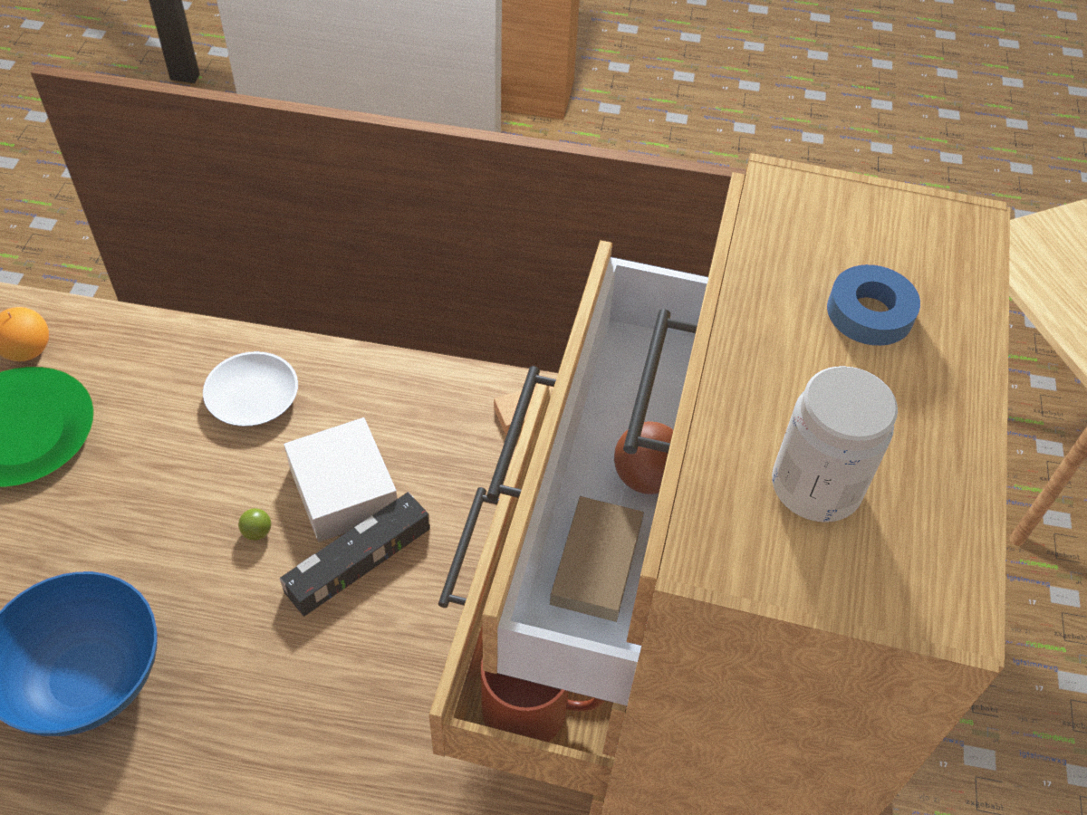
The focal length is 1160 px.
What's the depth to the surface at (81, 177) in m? 1.88m.
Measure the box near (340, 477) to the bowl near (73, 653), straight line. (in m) 0.37m.
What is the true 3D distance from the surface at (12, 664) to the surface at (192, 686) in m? 0.20m.
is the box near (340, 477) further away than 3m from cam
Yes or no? No.
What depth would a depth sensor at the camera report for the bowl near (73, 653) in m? 1.35m.
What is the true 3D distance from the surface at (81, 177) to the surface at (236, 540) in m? 0.78m.
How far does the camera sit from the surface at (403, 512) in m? 1.44m.
